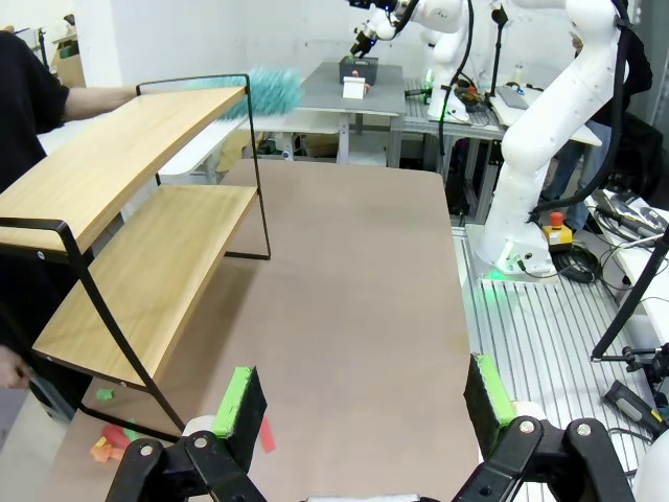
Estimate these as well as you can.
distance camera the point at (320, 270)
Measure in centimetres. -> The depth of the point at (320, 270) is 72.5 cm.
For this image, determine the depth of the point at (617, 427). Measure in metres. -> The camera sees the point at (617, 427) at a depth of 0.567 m.
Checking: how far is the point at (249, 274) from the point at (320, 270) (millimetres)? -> The distance from the point at (249, 274) to the point at (320, 270) is 137 mm.
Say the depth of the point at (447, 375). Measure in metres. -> From where the picture was taken, the point at (447, 375) is about 0.544 m away.
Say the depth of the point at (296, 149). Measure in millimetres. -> The camera is separated from the point at (296, 149) by 2923 mm.
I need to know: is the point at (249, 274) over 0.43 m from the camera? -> yes
